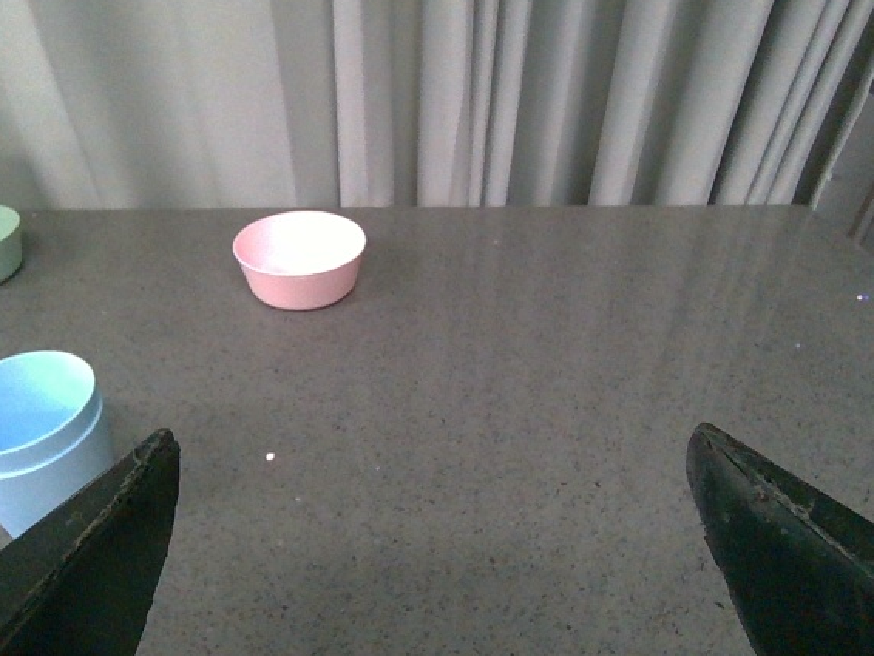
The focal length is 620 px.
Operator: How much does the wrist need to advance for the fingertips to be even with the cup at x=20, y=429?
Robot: Approximately 0.189 m.
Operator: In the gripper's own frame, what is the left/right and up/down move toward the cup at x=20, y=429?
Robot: It's 0.213 m to the left and 0.166 m down in the gripper's frame.
